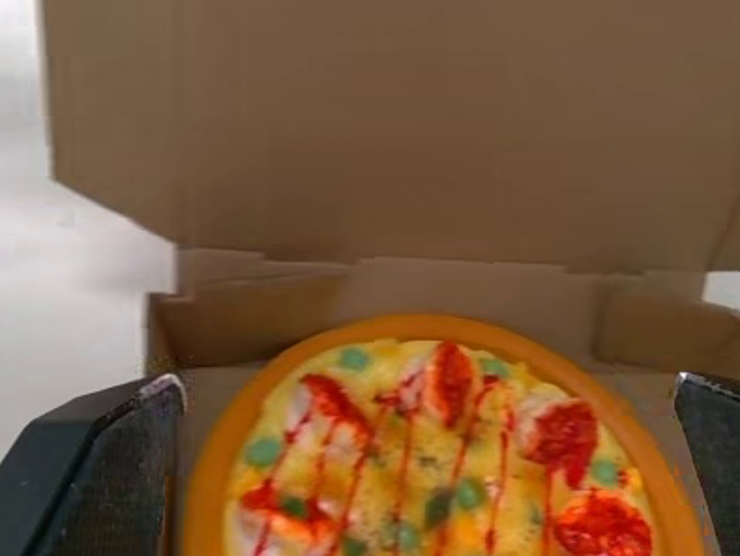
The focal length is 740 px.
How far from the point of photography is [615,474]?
24.8 centimetres

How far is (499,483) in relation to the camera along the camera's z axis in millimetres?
243

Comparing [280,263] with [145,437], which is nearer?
[145,437]

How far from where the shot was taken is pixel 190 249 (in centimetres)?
27.7

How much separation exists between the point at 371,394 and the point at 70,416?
7.22 inches

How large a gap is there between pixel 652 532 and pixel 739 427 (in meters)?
0.175

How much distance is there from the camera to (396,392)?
257 millimetres

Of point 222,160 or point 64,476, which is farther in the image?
point 222,160

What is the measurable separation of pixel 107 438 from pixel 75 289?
0.224 meters

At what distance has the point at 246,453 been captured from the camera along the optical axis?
0.772 feet

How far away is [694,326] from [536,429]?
0.085 meters

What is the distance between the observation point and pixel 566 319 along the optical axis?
0.298 metres

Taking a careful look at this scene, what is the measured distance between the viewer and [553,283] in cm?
29.3

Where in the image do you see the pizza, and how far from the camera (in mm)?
(441, 534), 229 mm

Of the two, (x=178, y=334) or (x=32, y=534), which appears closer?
(x=32, y=534)

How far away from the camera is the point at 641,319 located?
0.294 meters

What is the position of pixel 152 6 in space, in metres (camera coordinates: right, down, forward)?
(-0.061, -0.076, 0.211)

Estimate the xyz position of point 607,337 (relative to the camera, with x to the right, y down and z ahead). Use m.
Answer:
(0.098, 0.025, 0.301)
